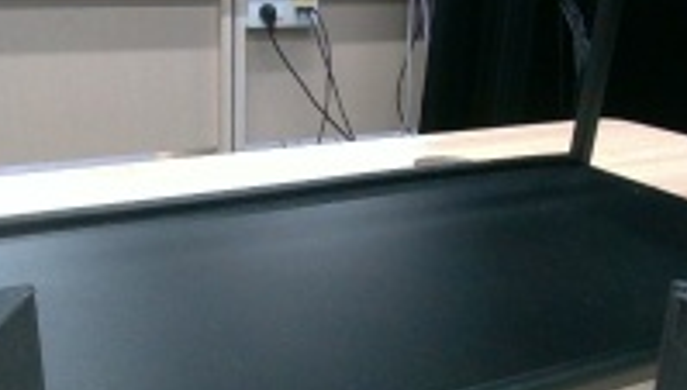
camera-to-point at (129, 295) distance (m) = 0.26
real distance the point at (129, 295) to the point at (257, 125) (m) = 1.49
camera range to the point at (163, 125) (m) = 1.59
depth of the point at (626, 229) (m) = 0.35
